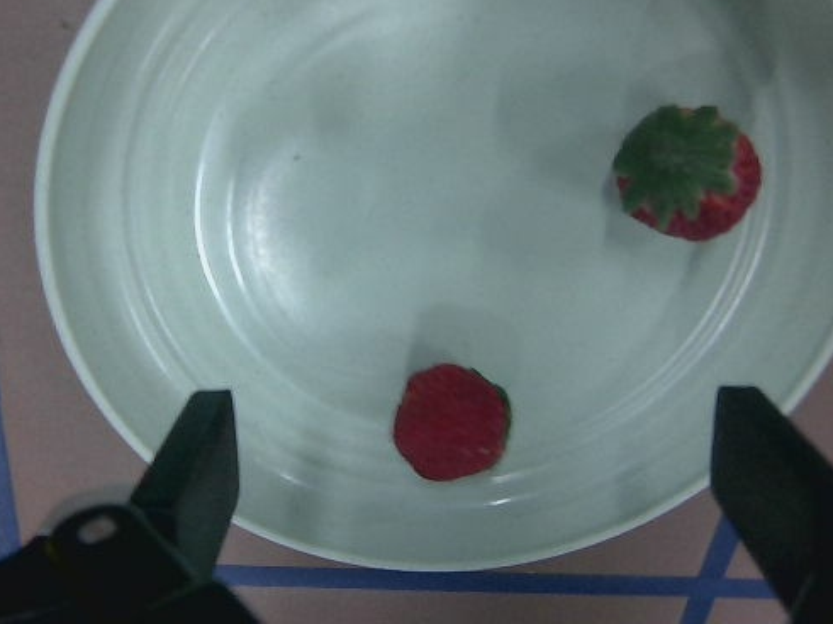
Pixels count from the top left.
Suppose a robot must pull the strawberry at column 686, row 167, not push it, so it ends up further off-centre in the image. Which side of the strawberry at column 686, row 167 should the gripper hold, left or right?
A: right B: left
A
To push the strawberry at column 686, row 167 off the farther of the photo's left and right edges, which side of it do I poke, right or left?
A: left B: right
B
